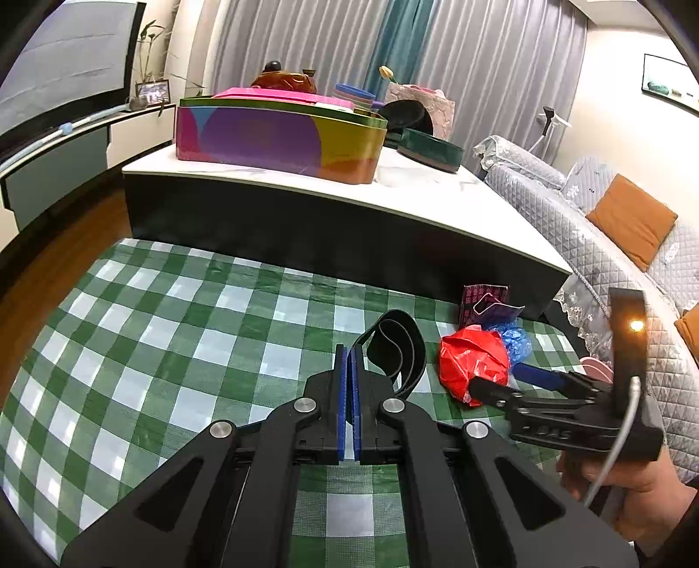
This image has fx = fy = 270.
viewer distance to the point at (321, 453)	64 millimetres
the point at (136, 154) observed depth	955 millimetres
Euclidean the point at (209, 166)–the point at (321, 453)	287 millimetres
